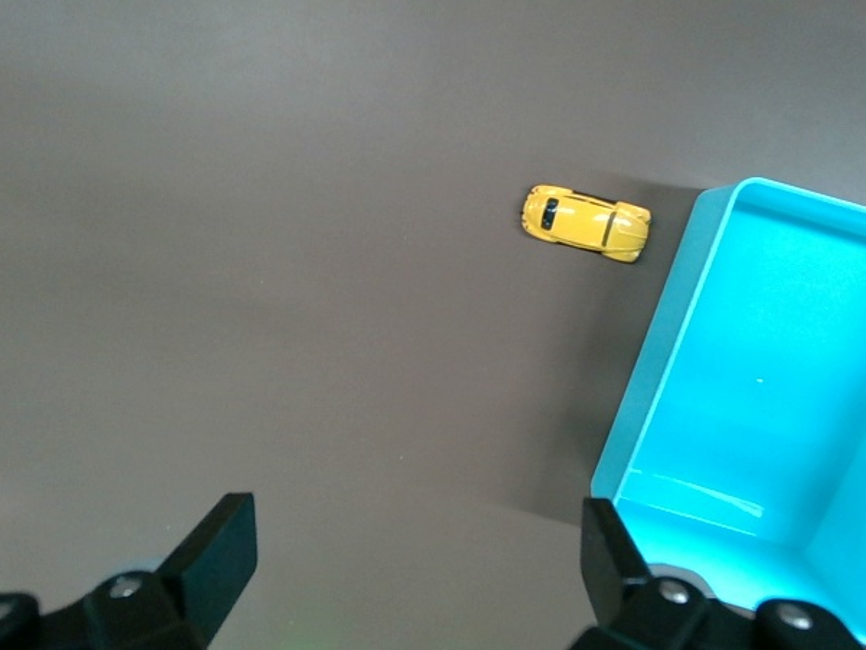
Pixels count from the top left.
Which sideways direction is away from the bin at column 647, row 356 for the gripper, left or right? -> left
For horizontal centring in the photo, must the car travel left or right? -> left
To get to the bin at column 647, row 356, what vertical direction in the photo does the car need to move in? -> down
